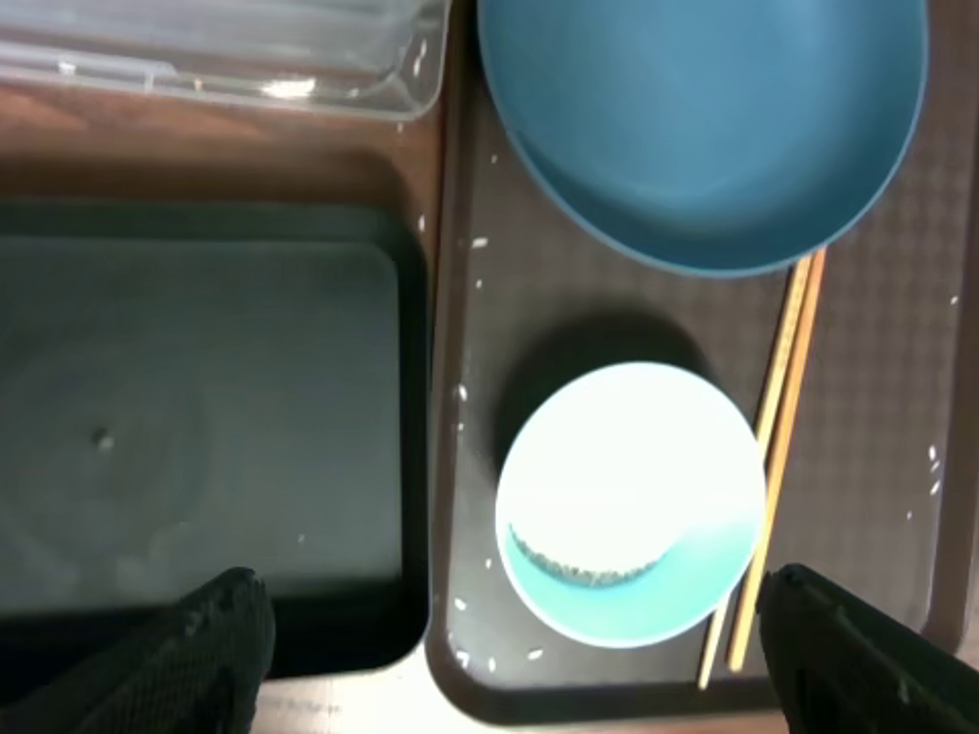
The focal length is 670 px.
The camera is 12.0 in above the tabletop.
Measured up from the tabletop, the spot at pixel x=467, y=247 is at 0.0 in.
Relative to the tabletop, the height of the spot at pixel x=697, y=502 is 0.7 in.
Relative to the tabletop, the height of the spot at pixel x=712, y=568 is 1.4 in.
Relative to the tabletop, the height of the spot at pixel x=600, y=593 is 0.6 in.
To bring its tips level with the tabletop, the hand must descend 8.4 in.
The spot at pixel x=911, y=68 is 1.9 in above the tabletop.
